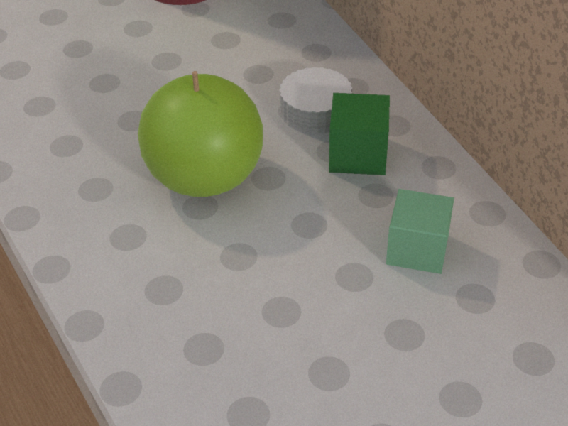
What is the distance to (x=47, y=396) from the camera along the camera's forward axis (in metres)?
1.238

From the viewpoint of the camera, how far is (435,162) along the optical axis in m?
0.510

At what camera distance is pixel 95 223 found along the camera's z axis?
1.581 feet

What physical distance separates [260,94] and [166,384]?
200 mm

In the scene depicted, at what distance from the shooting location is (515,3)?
1.419 feet

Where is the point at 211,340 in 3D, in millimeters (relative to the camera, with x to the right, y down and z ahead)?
(-32, 56, 430)

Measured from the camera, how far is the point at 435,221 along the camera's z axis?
0.443m

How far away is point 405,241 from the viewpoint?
0.445 m

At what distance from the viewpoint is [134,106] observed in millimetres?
546

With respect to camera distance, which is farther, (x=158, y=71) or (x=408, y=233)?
(x=158, y=71)

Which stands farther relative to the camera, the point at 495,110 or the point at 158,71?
the point at 158,71

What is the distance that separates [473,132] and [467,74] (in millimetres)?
31

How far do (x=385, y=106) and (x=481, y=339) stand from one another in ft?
0.438

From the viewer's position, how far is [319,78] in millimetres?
537

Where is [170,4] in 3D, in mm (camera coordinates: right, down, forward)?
(-72, -131, 617)

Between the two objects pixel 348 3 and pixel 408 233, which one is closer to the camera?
pixel 408 233
